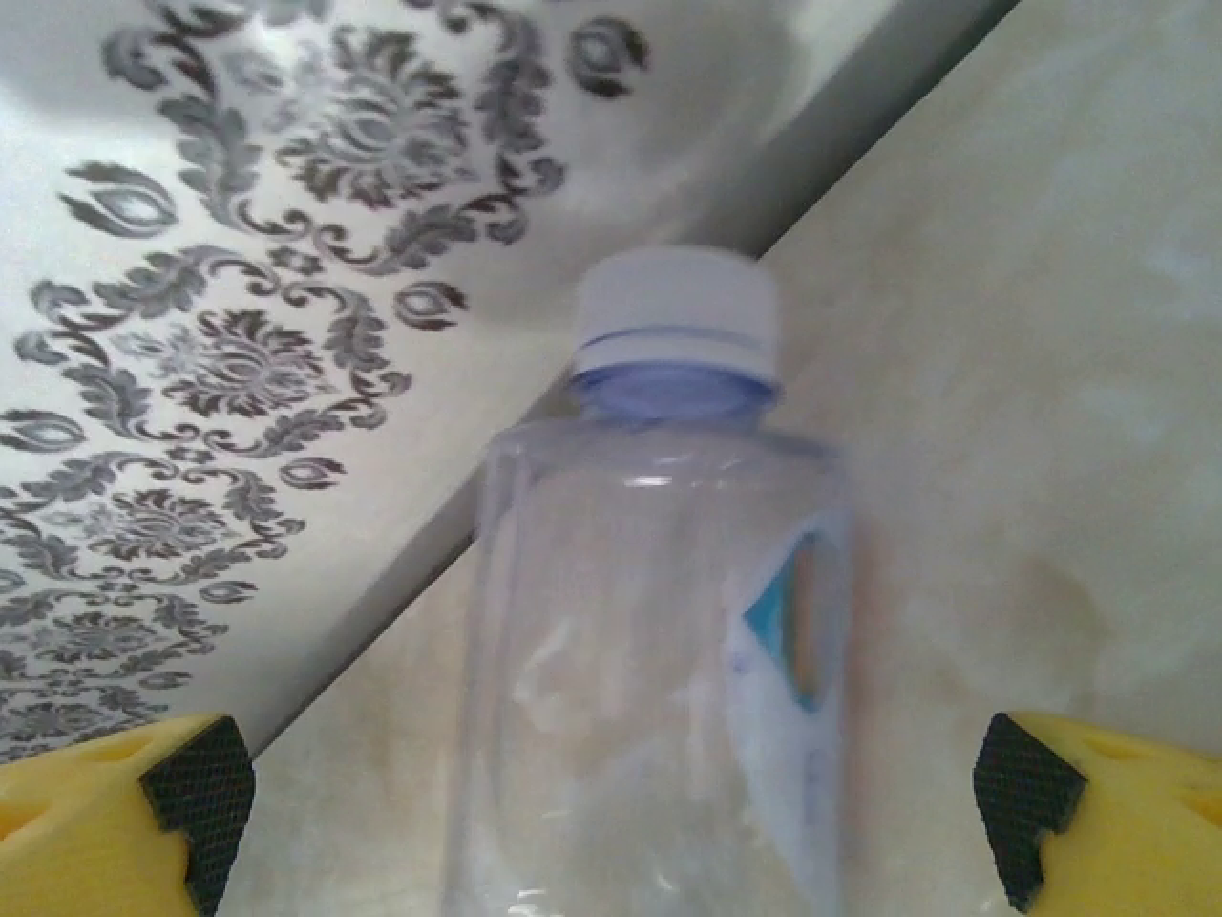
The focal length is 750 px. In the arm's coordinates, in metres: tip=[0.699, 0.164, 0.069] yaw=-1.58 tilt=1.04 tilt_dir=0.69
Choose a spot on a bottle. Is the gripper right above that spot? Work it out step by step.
Bottle: at (659, 629)
Spot straight below the gripper: (821, 730)
Error right in the picture: about -0.035 m
Error up in the picture: about 0.018 m
Picture right, in the arm's axes = (cos(yaw), sin(yaw)) = (cos(-1.58), sin(-1.58)) = (-0.009, -1.000)
Picture up, in the arm's axes = (-sin(yaw), cos(yaw)) = (1.000, -0.009)
Move = error right * picture right + error up * picture up = -0.035 * (-0.009, -1.000) + 0.018 * (1.000, -0.009) = (0.018, 0.035) m
Goal = tip + move = (0.699, 0.164) + (0.018, 0.035) = (0.717, 0.199) m
Distance to move = sqrt(0.018^2 + 0.035^2) = 0.039 m
Lined up (within 0.02 m)? 0.039 >= 0.02, so no
